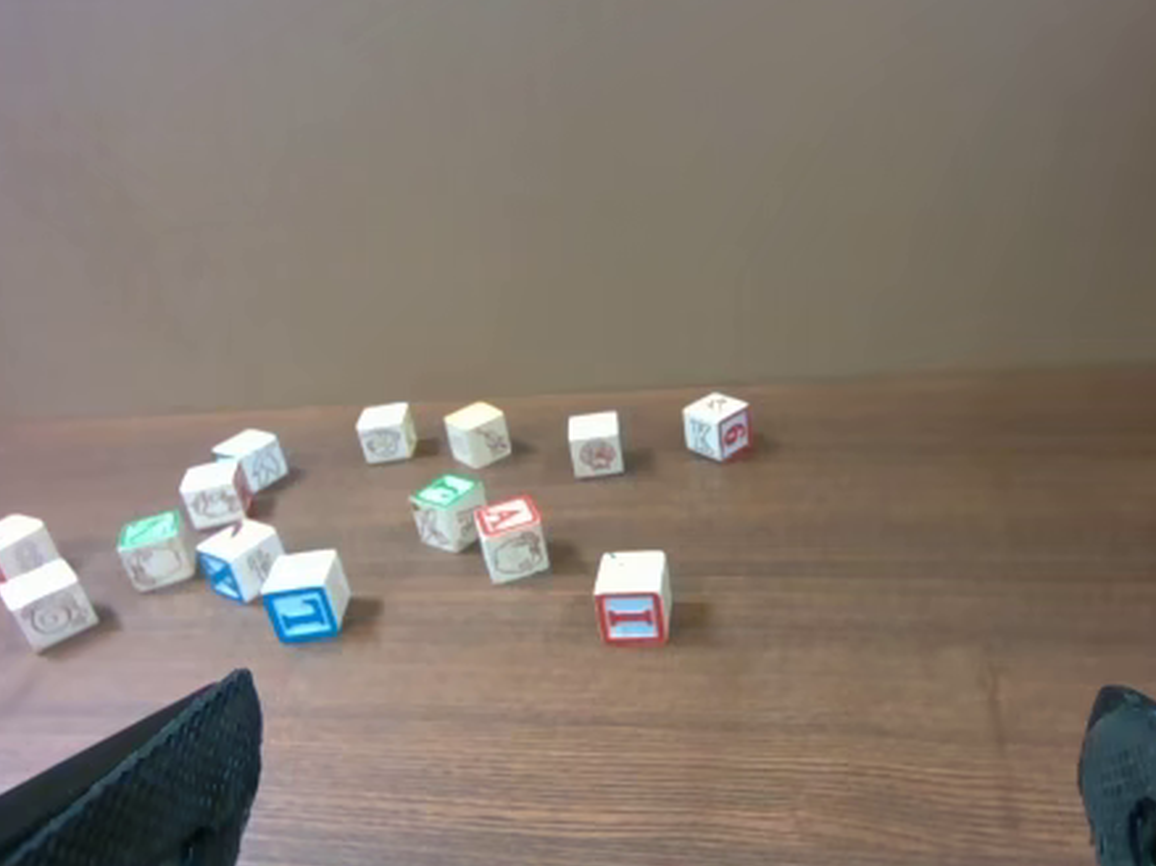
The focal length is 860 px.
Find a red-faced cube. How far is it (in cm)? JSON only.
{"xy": [512, 533], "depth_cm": 43.0}
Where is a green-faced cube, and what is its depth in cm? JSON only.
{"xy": [448, 498], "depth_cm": 46.1}
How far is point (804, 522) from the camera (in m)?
0.460
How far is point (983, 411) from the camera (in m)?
0.552
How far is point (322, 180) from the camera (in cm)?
59.9
